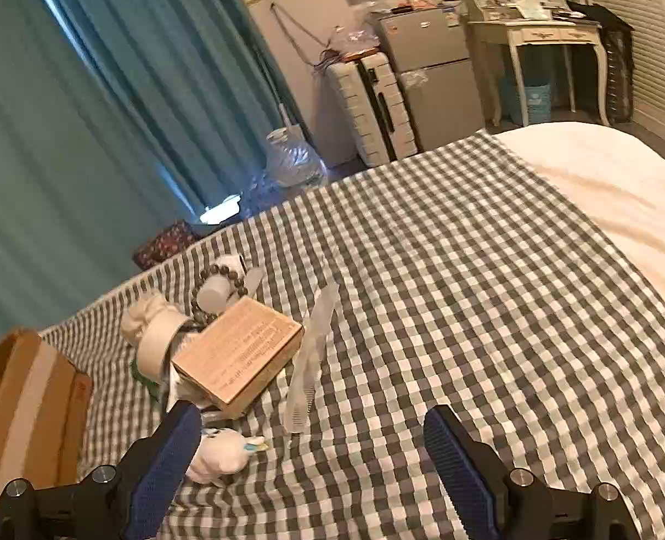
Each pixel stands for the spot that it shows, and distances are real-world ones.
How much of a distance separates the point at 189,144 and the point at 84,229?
0.932 m

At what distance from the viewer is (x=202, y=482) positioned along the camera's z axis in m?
0.226

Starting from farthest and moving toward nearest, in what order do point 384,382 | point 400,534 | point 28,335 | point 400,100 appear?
point 400,100, point 28,335, point 384,382, point 400,534

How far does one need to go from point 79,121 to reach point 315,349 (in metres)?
1.710

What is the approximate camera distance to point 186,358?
25.8 centimetres

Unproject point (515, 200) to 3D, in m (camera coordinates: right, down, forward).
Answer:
(0.206, -0.084, 0.338)

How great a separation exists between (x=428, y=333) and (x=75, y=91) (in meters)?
1.924

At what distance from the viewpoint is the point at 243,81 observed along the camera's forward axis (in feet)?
5.376

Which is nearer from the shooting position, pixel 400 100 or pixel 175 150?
pixel 400 100

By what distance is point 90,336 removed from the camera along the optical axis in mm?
460

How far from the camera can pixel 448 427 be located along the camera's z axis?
90mm

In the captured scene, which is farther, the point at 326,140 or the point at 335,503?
the point at 326,140

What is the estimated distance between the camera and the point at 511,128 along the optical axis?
5.177 ft

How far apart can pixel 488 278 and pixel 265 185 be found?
4.810ft

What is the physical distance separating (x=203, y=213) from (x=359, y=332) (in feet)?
6.588

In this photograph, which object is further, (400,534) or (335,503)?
(335,503)

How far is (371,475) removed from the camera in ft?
0.644

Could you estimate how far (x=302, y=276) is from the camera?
0.368 metres

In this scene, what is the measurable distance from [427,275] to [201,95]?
186.4 centimetres

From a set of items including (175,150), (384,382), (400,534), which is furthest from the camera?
(175,150)

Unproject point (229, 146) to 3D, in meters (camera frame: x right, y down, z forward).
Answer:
(-0.599, -0.748, 1.856)

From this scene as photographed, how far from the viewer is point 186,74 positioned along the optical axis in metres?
1.550

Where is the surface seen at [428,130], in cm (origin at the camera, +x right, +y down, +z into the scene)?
(46.7, -68.8, 151.1)
